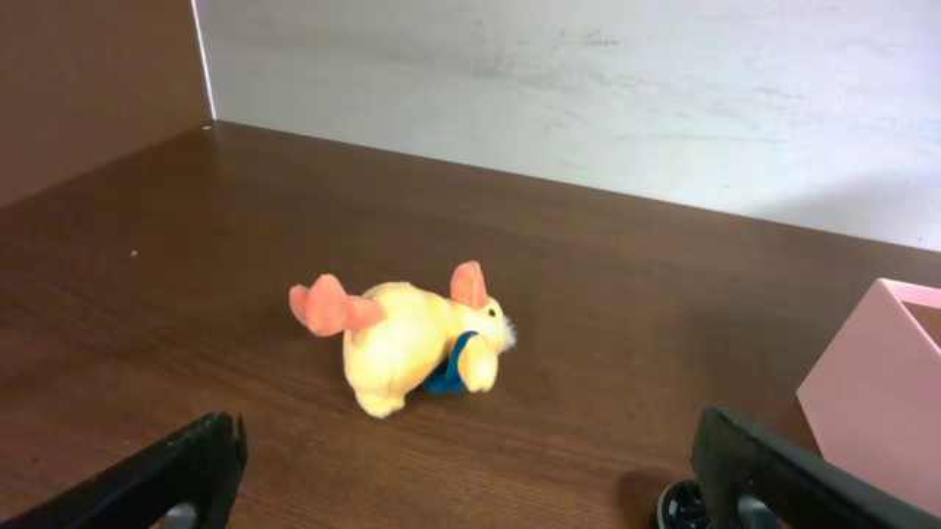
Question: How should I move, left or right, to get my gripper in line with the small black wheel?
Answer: right

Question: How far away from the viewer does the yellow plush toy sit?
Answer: 10.9 inches

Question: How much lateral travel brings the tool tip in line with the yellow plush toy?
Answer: left: 1.1 inches

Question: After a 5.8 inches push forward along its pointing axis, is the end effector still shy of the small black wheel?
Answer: no

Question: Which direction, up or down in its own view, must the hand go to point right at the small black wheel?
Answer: down

